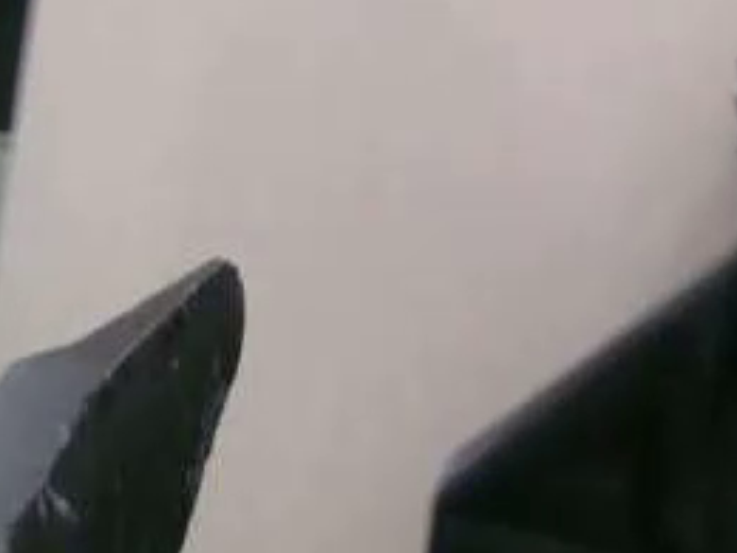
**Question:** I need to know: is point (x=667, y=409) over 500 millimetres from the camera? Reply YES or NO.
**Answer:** NO

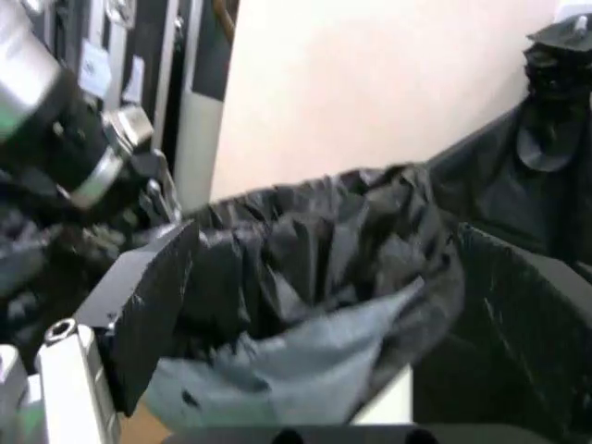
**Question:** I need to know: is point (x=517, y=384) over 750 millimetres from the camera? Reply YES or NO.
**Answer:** NO

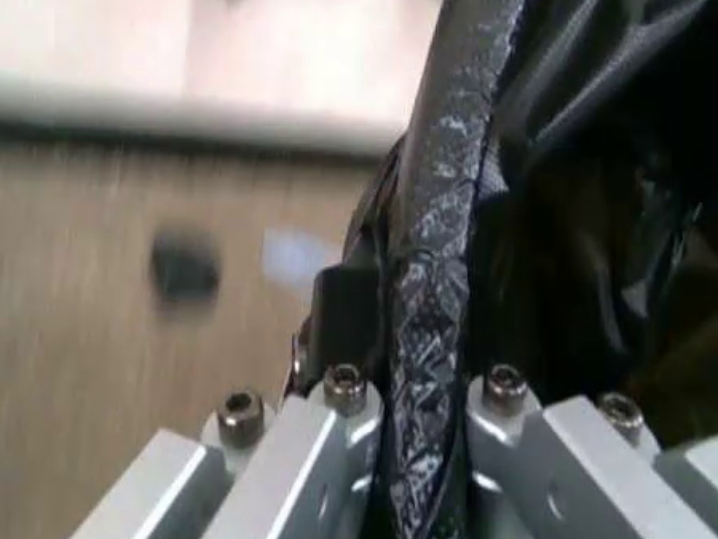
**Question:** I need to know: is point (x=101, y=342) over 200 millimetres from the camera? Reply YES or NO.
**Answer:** YES

